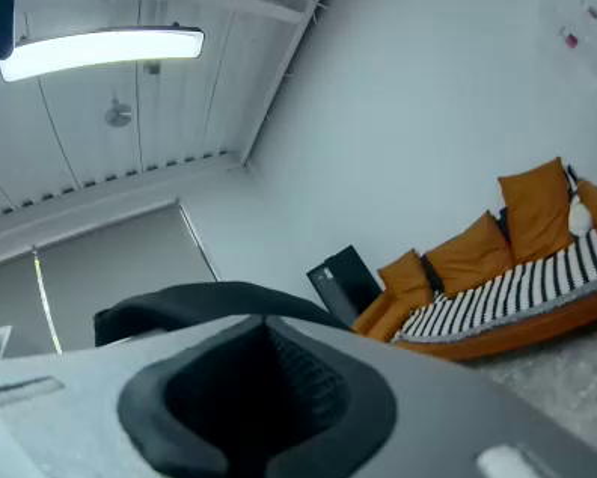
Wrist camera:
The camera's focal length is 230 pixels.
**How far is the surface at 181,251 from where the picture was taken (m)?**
2.27 m

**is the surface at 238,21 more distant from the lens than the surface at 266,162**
no

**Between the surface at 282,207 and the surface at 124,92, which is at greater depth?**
the surface at 282,207

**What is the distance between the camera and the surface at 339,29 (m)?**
1.42 m

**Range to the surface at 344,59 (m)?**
1.54 m

